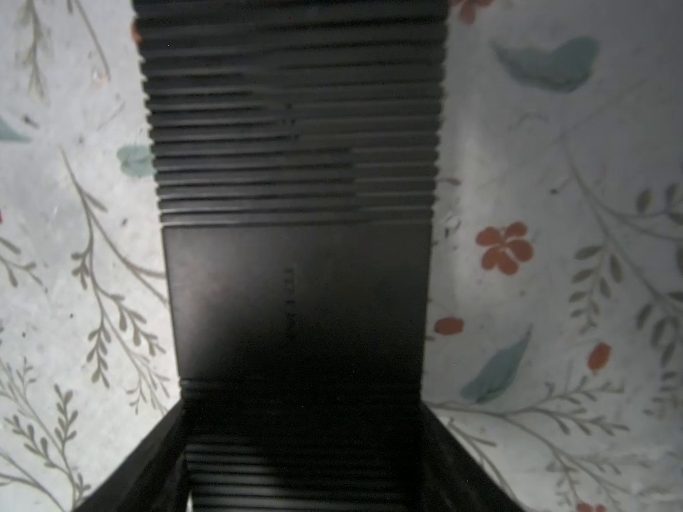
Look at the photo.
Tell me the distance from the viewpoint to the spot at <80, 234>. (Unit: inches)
Approx. 3.6 in.

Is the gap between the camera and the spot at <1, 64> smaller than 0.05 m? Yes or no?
No.

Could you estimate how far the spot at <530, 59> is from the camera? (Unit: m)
Approx. 0.087 m.

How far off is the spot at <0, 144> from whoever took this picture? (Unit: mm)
Approx. 83 mm.

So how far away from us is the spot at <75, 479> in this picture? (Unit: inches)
Approx. 4.5 in.

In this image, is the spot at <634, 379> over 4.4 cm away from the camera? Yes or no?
Yes.

